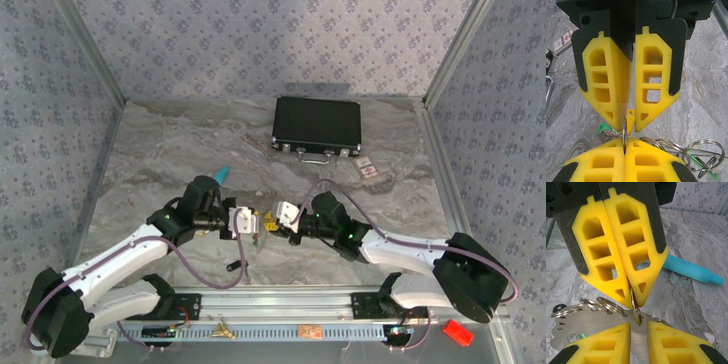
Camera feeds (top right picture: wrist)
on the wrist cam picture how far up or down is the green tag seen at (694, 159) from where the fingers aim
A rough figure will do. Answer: On the wrist cam picture, the green tag seen at (694, 159) is away from where the fingers aim, vertically, by 9 centimetres down.
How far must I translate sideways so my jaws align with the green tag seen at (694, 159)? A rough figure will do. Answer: To line the gripper up with the green tag seen at (694, 159), it needs to move 9 centimetres right.
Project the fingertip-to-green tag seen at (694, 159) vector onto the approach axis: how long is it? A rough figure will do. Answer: The gripper's remaining advance to be level with the green tag seen at (694, 159) is 6 centimetres.
